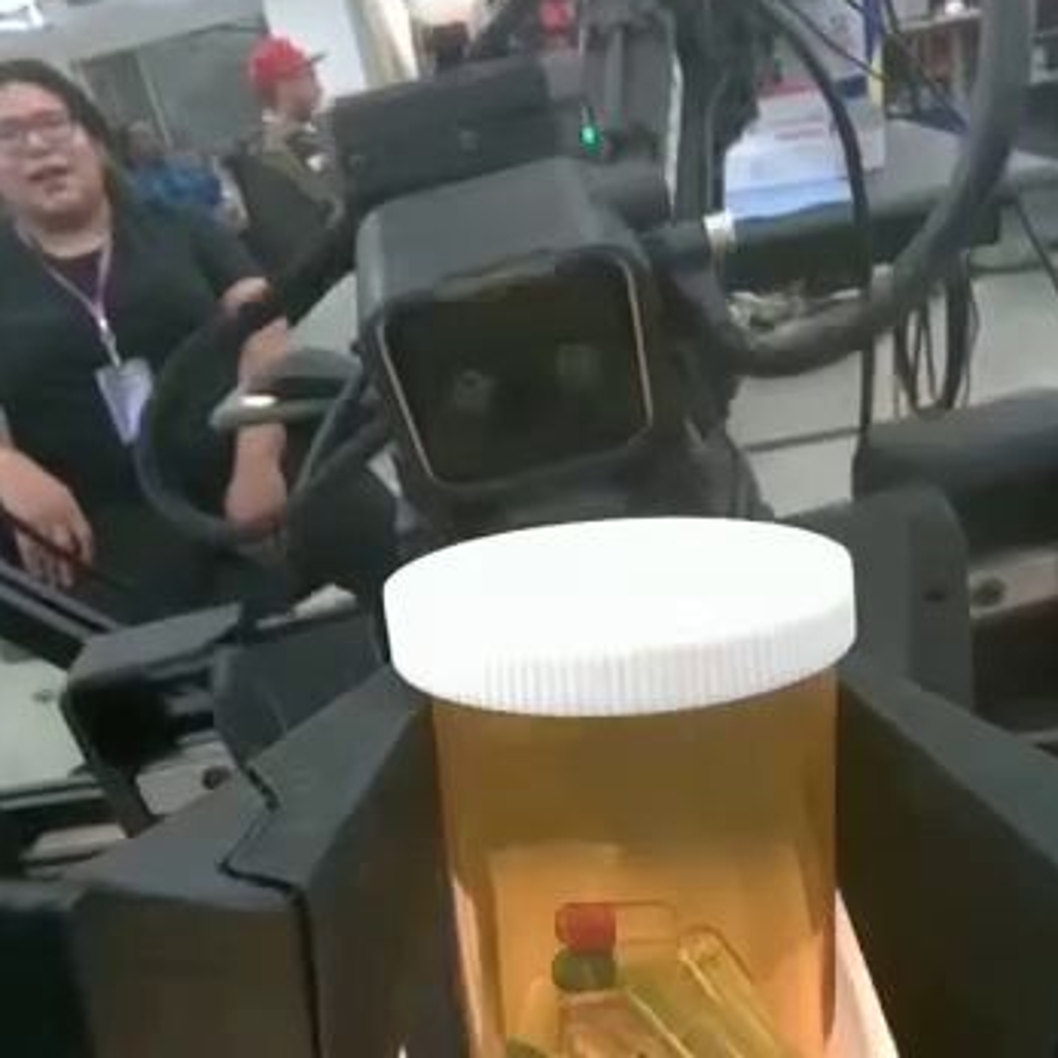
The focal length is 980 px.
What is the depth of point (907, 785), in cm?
8.0
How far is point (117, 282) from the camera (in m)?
1.32
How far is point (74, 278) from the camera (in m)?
1.31
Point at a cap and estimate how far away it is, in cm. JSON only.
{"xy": [623, 614], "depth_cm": 8.1}
